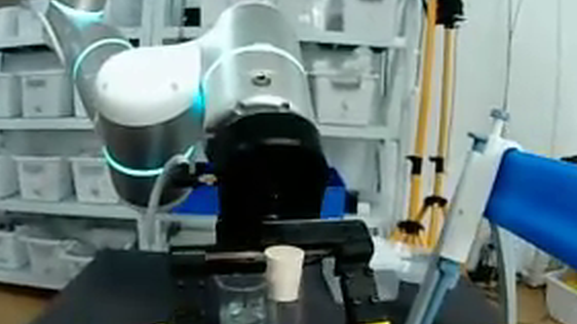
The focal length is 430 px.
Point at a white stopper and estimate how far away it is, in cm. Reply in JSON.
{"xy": [286, 261], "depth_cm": 22.7}
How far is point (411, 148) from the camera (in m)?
2.044
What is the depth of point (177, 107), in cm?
37.4
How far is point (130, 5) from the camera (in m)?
1.882
